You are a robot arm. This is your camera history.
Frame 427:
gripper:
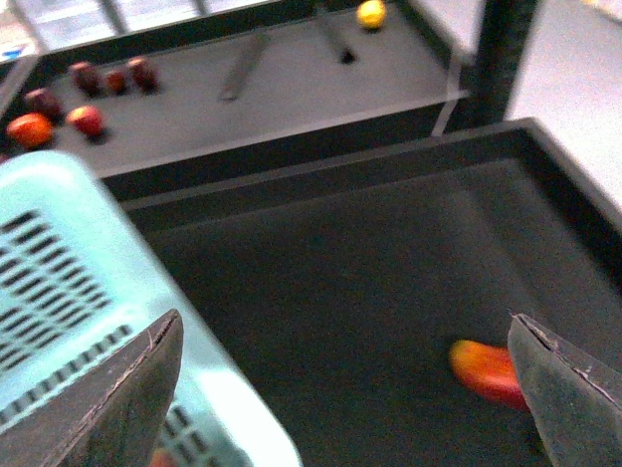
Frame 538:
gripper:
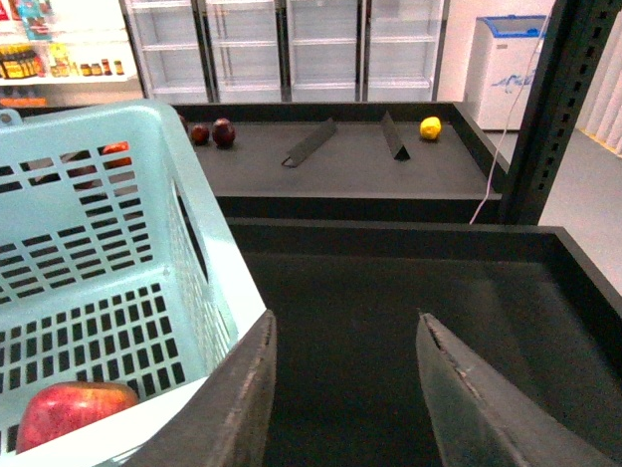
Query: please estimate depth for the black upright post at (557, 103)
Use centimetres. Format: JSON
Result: {"value_cm": 65.0}
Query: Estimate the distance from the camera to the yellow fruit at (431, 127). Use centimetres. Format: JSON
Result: {"value_cm": 130.6}
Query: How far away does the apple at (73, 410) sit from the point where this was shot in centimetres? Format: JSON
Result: {"value_cm": 28.7}
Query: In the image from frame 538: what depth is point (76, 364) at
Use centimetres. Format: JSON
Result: {"value_cm": 38.0}
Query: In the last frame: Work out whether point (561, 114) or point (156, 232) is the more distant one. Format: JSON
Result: {"value": "point (561, 114)"}
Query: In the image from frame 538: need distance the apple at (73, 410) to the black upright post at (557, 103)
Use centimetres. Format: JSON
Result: {"value_cm": 76.9}
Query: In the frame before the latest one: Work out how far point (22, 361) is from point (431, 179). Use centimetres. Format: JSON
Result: {"value_cm": 67.9}
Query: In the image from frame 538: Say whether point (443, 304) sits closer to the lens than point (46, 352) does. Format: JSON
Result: {"value": false}
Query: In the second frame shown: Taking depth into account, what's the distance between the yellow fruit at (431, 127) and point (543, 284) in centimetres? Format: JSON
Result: {"value_cm": 73.5}
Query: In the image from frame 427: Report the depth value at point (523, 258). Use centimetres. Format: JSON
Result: {"value_cm": 61.7}
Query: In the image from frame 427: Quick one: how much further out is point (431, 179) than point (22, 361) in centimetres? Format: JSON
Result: {"value_cm": 41.4}
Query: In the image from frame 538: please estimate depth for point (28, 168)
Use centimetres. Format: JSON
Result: {"value_cm": 34.9}
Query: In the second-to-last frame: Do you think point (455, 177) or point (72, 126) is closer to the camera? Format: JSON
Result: {"value": "point (455, 177)"}
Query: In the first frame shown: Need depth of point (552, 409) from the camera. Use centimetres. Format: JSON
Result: {"value_cm": 8.2}
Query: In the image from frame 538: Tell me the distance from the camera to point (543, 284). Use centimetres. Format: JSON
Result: {"value_cm": 71.9}
